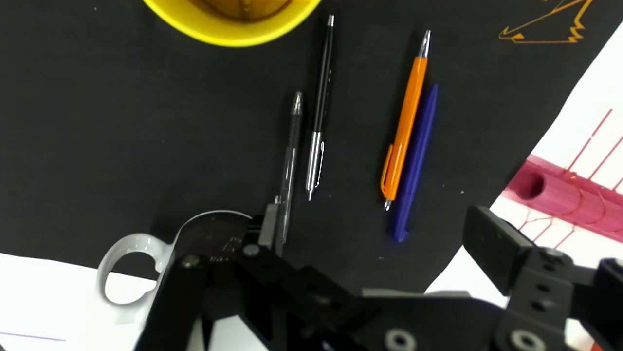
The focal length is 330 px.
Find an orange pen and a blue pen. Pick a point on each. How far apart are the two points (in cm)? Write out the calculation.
Orange pen: pixel (394, 161), depth ≈ 26.0 cm
Blue pen: pixel (416, 150), depth ≈ 26.0 cm
Difference across the image ≈ 1.9 cm
Depth difference = 26.0 - 26.0 = 0.0 cm
Total distance = √(difference across the image² + depth difference²) = √(1.9² + 0.0²) = 1.9 cm
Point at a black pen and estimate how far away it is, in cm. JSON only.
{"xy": [317, 149], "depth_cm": 25.3}
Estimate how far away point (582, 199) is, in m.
0.284
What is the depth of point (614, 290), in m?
0.101
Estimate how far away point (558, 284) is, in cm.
9.0
